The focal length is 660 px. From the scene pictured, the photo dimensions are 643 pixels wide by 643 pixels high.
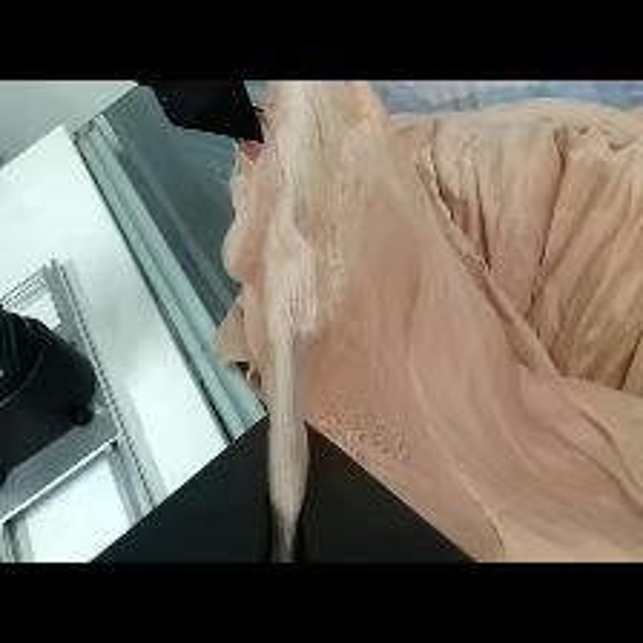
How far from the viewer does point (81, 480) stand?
0.605 metres

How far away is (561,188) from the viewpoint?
18.52 inches

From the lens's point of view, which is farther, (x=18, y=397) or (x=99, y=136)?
(x=99, y=136)

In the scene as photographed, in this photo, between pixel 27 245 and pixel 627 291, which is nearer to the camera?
pixel 627 291

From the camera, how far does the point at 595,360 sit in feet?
1.444

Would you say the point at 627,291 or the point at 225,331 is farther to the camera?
the point at 225,331

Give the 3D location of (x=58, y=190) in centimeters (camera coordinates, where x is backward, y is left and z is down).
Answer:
(-94.4, 31.6, -23.8)

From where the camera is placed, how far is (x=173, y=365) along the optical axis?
640mm

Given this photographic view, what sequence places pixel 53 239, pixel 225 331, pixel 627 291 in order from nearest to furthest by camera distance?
pixel 627 291 → pixel 225 331 → pixel 53 239

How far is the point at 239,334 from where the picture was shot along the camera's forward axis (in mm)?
607

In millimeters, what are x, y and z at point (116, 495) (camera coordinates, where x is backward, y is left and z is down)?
(-578, 143, 122)

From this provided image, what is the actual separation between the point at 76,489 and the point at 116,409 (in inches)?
3.27

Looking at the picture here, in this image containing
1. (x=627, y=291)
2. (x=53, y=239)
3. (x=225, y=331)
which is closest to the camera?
(x=627, y=291)

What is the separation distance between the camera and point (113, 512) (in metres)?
0.570

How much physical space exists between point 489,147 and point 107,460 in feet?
1.384

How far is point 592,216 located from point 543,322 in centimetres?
8.0

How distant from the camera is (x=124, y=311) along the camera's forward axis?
72.2cm

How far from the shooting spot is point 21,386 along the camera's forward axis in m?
0.579

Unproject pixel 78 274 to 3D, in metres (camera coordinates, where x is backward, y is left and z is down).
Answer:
(-0.801, 0.243, -0.100)

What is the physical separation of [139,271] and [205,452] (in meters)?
0.277

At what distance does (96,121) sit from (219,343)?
57.7 centimetres

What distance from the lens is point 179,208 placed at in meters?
0.787

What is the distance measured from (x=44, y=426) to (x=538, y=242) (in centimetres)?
45.3
